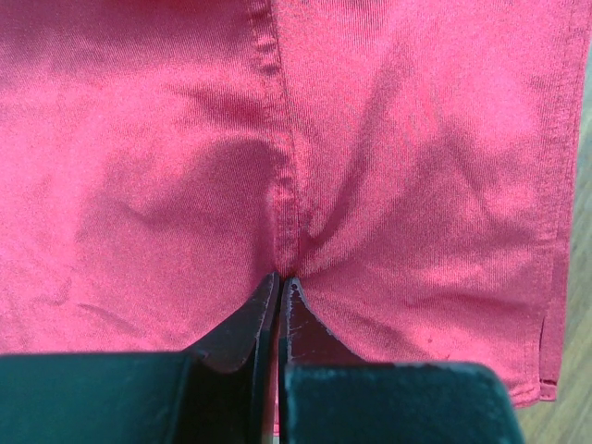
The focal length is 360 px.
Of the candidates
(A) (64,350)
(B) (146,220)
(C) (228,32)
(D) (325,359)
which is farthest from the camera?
(A) (64,350)

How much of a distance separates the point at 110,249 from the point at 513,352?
181 millimetres

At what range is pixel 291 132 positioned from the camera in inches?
5.24

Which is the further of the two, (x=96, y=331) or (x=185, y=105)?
(x=96, y=331)

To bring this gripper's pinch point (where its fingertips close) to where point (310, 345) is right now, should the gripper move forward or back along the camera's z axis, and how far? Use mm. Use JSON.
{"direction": "back", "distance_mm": 69}

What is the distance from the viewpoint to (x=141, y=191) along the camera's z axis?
141mm

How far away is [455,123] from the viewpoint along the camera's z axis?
13.1 centimetres

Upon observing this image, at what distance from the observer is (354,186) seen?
5.51 inches

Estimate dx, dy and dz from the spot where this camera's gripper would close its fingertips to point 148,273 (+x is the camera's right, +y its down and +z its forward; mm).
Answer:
(-57, -4, 4)

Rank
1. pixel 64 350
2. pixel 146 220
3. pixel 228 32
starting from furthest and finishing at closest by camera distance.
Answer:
pixel 64 350 → pixel 146 220 → pixel 228 32

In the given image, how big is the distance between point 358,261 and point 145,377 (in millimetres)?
123

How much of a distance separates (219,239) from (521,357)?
0.469ft

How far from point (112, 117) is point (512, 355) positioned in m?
0.195

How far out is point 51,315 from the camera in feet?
0.525

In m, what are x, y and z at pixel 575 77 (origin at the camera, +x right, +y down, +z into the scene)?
(0.097, -0.052, 0.126)

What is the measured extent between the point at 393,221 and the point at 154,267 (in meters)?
0.101

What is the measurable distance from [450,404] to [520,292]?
0.471ft

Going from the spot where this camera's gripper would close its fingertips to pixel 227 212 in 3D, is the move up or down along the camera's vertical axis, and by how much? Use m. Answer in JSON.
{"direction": "up", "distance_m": 0.029}

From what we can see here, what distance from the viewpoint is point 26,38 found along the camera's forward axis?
5.00 inches

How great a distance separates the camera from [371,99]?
130mm

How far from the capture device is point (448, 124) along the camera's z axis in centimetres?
13.2

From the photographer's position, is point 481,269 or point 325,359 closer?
point 325,359

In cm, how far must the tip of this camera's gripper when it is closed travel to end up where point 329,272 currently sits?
2.0

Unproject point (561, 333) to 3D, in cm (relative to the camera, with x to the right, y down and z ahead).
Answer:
(11.4, 4.8, 15.7)

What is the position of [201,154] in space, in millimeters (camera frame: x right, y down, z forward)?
(-38, -27, 135)

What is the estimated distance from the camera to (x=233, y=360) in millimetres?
68

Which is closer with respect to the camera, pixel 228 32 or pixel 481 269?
pixel 228 32
